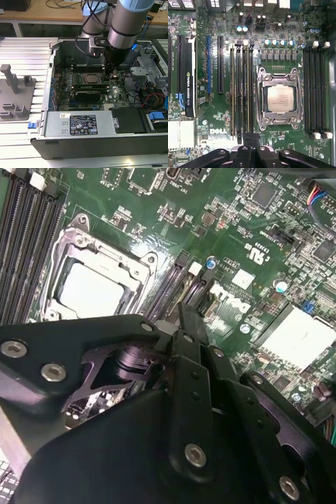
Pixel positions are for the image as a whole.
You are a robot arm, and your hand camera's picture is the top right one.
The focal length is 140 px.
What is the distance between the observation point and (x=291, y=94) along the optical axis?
23.1 centimetres

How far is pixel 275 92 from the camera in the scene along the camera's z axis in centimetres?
22.7

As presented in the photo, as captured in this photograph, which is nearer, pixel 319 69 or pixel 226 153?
pixel 226 153

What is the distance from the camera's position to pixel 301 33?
0.246 metres

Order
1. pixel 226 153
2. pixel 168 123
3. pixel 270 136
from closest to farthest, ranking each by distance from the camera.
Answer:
pixel 226 153 < pixel 168 123 < pixel 270 136

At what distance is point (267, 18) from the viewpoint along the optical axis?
0.778 feet

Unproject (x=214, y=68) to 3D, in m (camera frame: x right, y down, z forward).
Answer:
(-0.061, -0.025, 0.220)

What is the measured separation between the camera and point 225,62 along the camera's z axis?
0.222 meters

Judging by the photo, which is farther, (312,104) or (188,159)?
(312,104)

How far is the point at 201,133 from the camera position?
0.211m

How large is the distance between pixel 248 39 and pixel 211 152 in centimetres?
18.3

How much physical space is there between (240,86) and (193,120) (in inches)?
3.56

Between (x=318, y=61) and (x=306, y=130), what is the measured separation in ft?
0.389

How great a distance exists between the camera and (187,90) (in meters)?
0.146

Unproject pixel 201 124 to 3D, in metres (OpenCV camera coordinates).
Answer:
(-0.080, 0.064, 0.212)

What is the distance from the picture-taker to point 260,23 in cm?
23.0

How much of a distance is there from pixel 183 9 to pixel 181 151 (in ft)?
0.732
